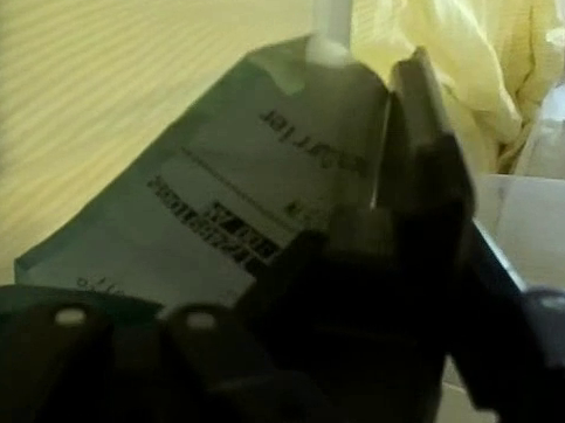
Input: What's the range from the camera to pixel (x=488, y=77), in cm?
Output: 113.1 cm
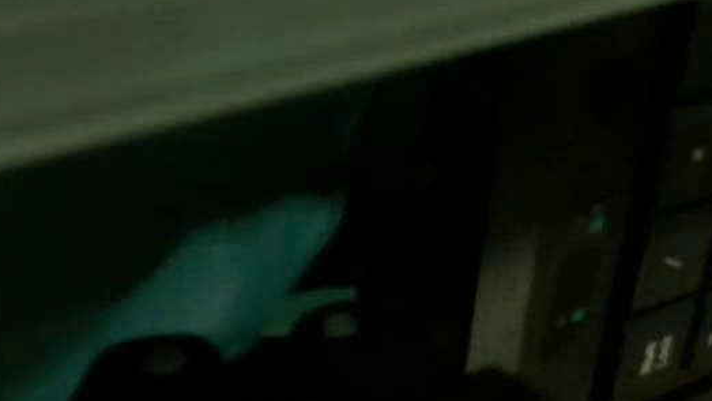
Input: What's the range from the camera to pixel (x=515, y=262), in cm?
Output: 13.7 cm
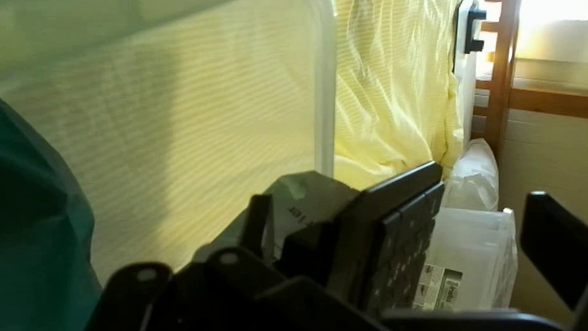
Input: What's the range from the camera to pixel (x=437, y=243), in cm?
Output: 116.3 cm
